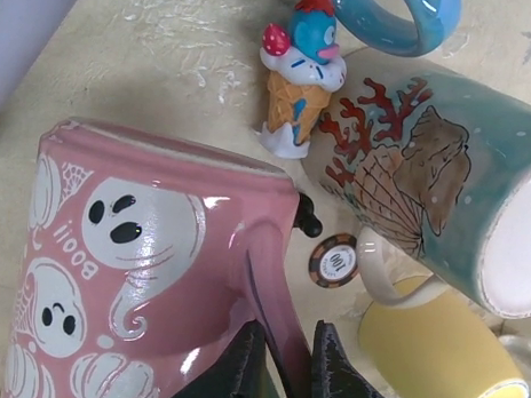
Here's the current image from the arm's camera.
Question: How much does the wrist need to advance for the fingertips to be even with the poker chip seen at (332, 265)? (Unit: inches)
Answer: 4.9 in

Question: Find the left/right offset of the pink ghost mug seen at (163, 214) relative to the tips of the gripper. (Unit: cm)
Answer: 3.4 cm to the left

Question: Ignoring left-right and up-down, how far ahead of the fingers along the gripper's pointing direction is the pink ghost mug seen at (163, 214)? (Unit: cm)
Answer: 1.6 cm

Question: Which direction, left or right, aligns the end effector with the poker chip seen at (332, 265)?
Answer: right

